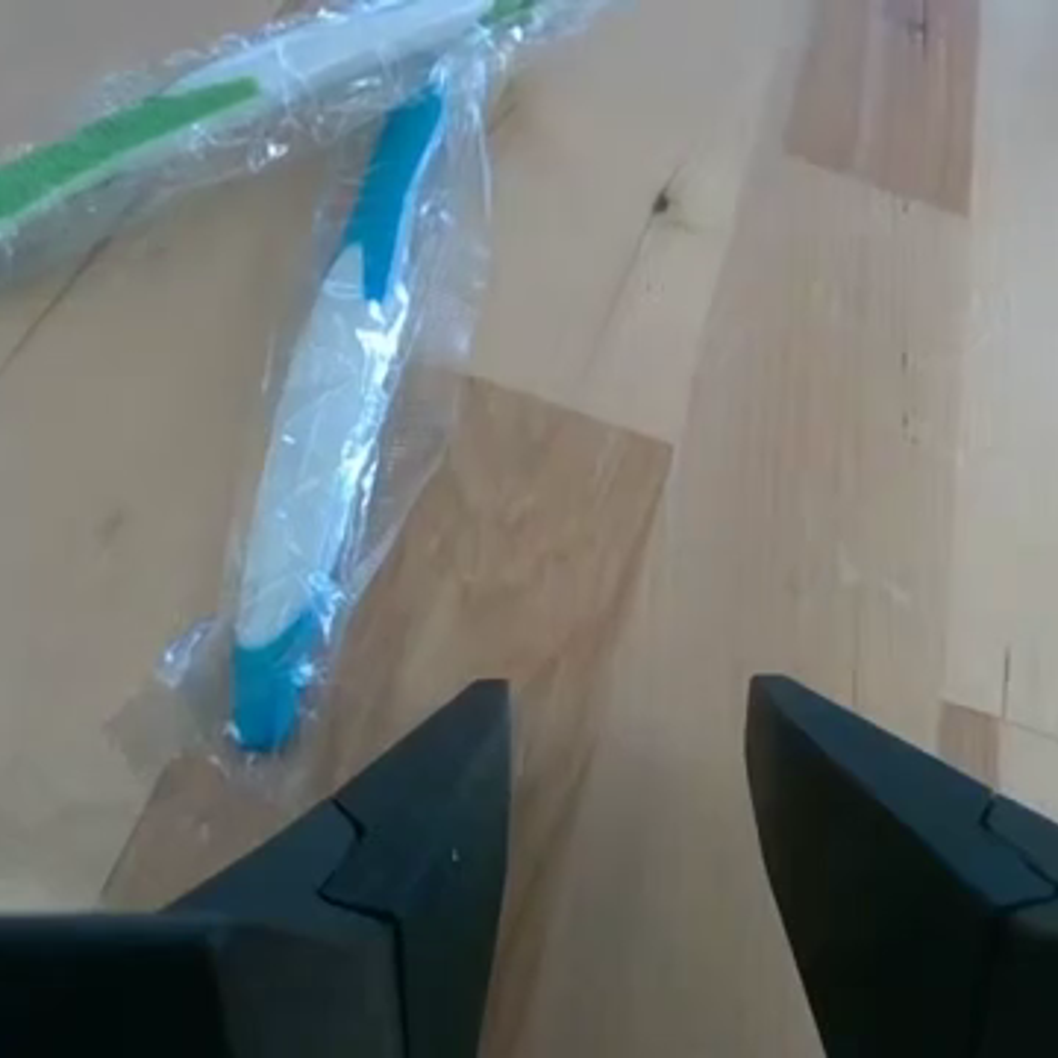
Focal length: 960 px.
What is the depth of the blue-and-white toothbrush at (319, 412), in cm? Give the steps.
Physical size ≈ 1.4 cm
Edges: (279, 402), (379, 427)
Size in the image = √((379 − 279)² + (427 − 402)²) = 103 px
Depth = focal length × physical size ÷ size in the image = 960 × 1.4 ÷ 103 = 13.0 cm
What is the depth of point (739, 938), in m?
0.11
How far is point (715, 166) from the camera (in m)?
0.17
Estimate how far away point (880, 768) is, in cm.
8.0
